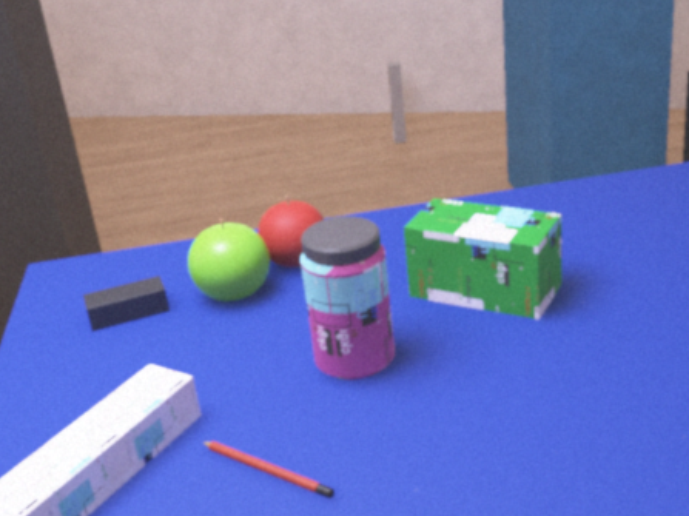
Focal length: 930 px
Q: Give me the depth of the box @ [127, 302].
A: The distance between the lens and the box @ [127, 302] is 87.1 centimeters.
Q: Where along the depth axis is point [122, 395], counting from the camera?
A: Relative to the camera, point [122, 395] sits at a depth of 70.8 centimeters.
Q: Point [40, 127]: how much farther than the pen @ [272, 469]?
A: Depth-wise, point [40, 127] exceeds the pen @ [272, 469] by 122.2 centimeters.
Q: From where this photo was taken, how far away is the jar @ [347, 296]?
A: The depth of the jar @ [347, 296] is 71.5 centimeters.
